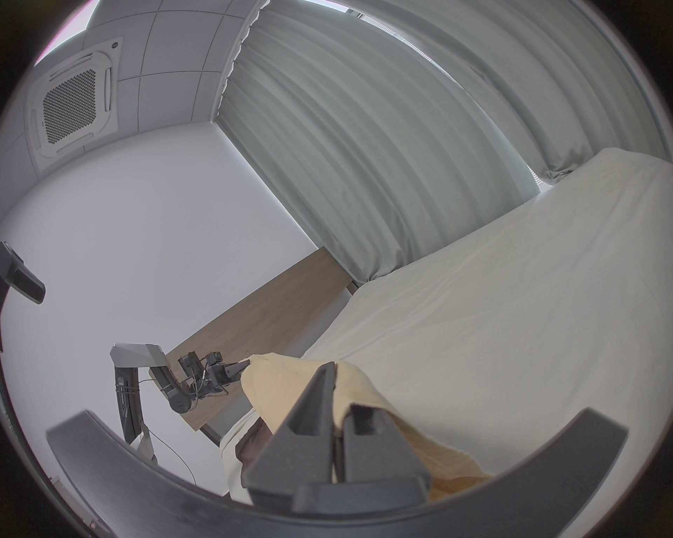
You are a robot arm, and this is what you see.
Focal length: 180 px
Work out how far the point at column 430, row 332 is from the camera's viewpoint. In cm, please.
48.6 cm
Which is closer: the point at column 414, row 268, the point at column 452, row 366?
The point at column 452, row 366
Judging from the image, how far is the point at column 452, row 366 from the point at column 243, row 176 (cm)?
193.0 cm
How far apart, point to point, are the point at column 430, row 332 and the point at column 414, row 268 (cm)?
64.1 cm
I want to know how far the point at column 243, row 176 is from the camera. In cm, please.
147.5 cm
What is the distance between the camera and the point at column 223, row 334 (cm)?
89.2 cm
